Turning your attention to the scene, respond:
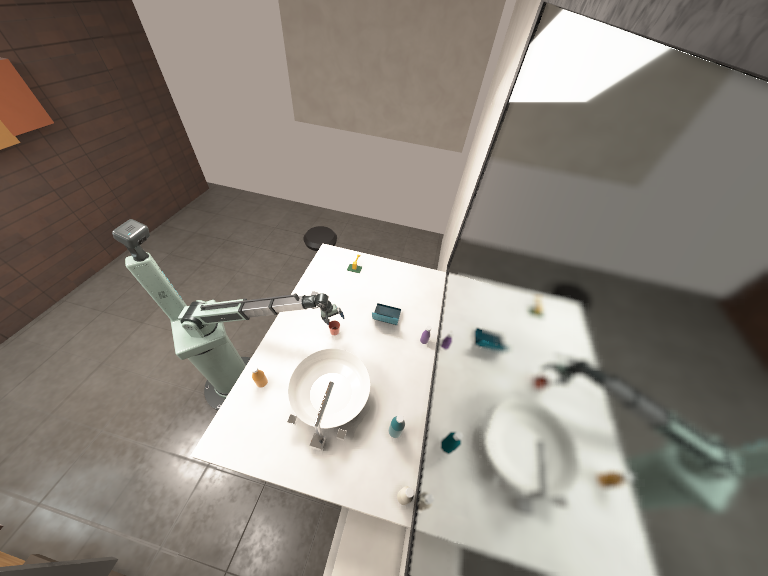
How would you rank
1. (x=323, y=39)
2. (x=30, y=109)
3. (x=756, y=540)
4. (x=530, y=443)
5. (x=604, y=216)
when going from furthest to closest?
(x=323, y=39), (x=30, y=109), (x=530, y=443), (x=604, y=216), (x=756, y=540)

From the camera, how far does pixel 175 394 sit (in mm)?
2364

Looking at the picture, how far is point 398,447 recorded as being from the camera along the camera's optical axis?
4.792 feet

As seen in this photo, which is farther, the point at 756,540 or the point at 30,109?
the point at 30,109

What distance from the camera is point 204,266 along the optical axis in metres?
3.331

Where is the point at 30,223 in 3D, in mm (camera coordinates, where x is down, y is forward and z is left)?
(-577, 2514, 3164)

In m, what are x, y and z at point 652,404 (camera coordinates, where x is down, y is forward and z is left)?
(0.106, 0.256, -0.245)

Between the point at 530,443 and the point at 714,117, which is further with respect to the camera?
the point at 530,443

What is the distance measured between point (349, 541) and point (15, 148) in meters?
3.862

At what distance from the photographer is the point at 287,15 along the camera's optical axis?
516.8 centimetres

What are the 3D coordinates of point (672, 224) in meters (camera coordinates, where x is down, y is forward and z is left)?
(-0.064, 0.281, -0.289)

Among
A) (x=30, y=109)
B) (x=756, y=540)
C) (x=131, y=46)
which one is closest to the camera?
(x=756, y=540)

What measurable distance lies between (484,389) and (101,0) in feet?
14.920

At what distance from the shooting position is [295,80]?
19.384 feet

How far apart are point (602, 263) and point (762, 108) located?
0.186 meters

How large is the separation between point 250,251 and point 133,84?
208.5 cm

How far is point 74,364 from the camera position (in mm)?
2454

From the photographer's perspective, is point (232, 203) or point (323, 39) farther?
point (323, 39)

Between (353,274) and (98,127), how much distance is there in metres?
3.093

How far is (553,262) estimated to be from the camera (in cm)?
50.9

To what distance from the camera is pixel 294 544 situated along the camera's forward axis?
5.988 ft

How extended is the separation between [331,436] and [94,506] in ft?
5.969

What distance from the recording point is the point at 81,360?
2.482m
